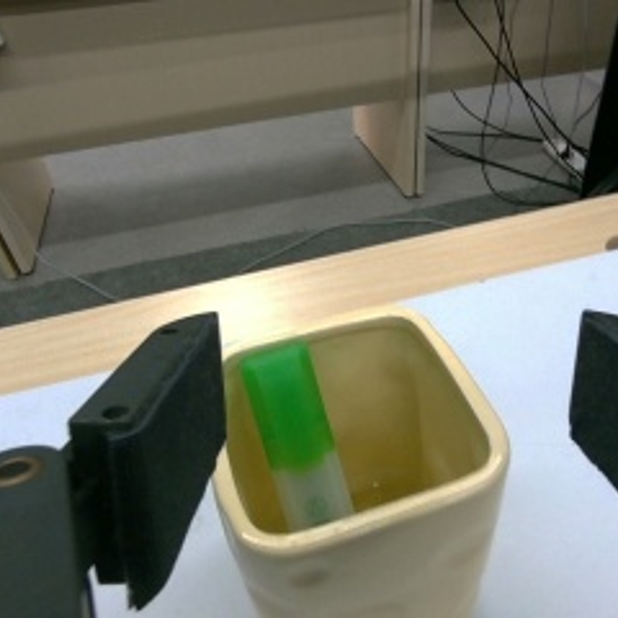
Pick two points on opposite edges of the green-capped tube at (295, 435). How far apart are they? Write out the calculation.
Physical size: about 2.2 cm
Edges: (264, 444), (328, 426)
Size in pixels = sqrt((328 - 264)^2 + (444 - 426)^2) = 66 px
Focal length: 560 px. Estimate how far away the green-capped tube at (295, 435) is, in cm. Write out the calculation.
Distance = focal length * physical size / size in pixels = 560 * 2.2 / 66 = 18.7 cm
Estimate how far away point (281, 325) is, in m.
0.411
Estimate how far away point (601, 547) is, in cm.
25.9
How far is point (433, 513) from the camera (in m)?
0.149
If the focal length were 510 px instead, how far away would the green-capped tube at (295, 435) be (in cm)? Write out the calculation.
Distance = focal length * physical size / size in pixels = 510 * 2.2 / 66 = 17.0 cm
